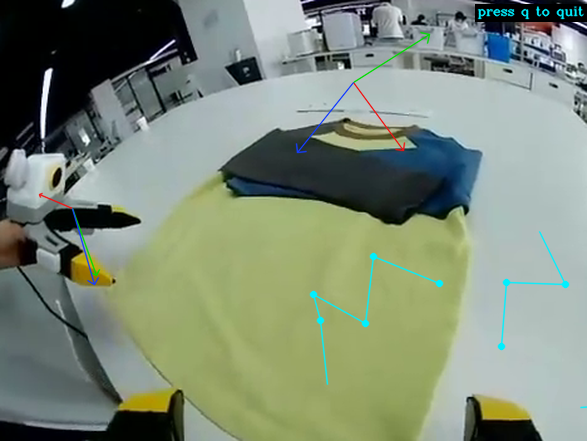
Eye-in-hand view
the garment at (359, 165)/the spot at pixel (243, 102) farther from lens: The spot at pixel (243, 102)
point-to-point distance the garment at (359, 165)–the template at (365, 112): 0.23m
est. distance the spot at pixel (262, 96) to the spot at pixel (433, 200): 0.79m
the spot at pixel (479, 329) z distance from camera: 0.13m
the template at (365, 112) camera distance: 0.47m
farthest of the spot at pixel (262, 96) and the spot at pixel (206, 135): The spot at pixel (262, 96)
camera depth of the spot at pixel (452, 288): 0.16m
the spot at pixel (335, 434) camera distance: 0.11m
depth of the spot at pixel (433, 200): 0.23m
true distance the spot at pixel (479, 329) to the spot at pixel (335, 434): 0.11m
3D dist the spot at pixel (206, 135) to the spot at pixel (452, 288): 0.66m
